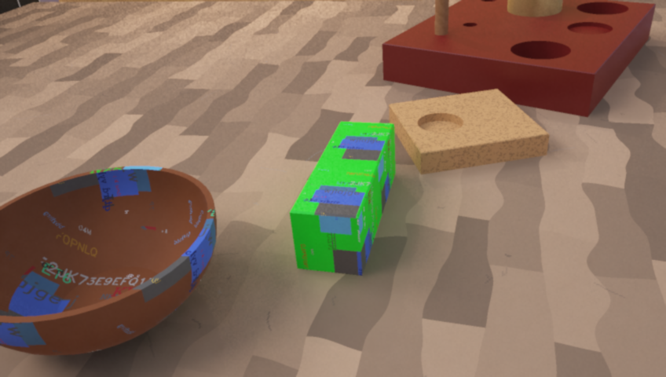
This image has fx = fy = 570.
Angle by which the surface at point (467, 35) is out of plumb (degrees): 90°
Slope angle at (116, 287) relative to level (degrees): 0°
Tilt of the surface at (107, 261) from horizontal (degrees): 33°
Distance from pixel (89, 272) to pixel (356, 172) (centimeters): 13.3cm
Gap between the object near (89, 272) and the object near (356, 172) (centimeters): 3.1cm
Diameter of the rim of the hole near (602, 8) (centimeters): 4.0cm
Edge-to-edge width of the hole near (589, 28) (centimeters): 3.2cm
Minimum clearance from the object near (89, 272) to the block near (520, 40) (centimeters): 22.8cm
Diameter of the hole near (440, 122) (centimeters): 2.8cm
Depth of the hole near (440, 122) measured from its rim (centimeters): 0.6cm
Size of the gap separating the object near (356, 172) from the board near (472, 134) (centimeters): 1.4cm
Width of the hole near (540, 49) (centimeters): 4.0cm
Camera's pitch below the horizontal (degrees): 31°
